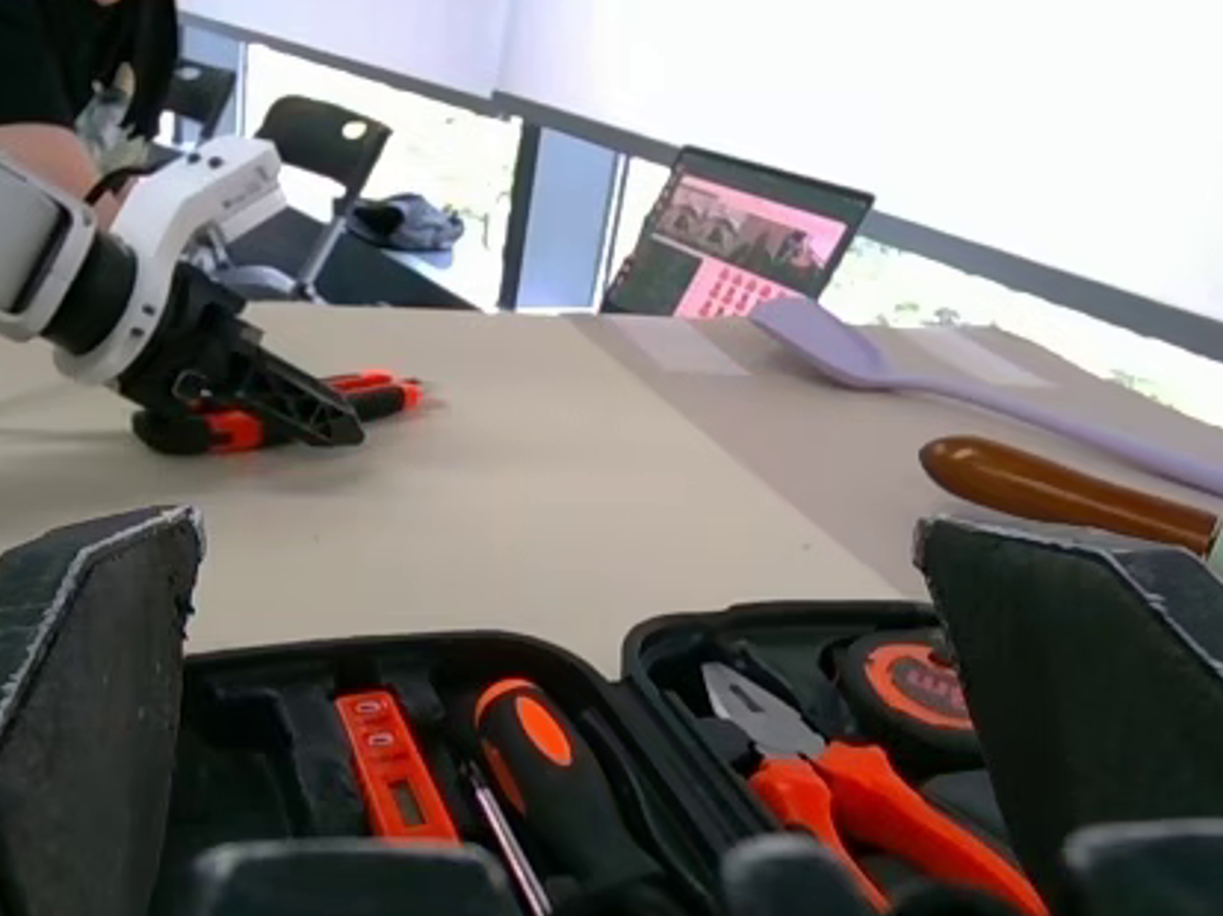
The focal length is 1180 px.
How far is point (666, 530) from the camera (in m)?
0.492
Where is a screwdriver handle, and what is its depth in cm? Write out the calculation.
Location: (547, 775)
Edge pixels: (524, 820), (597, 765)
Size in the image = √((597 - 524)² + (820 - 765)²) = 91 px
Actual size ≈ 2.3 cm
Depth = focal length × actual size / size in the image = 1180 × 2.3 / 91 = 29.8 cm
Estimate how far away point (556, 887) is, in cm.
26.5
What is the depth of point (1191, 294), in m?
0.908
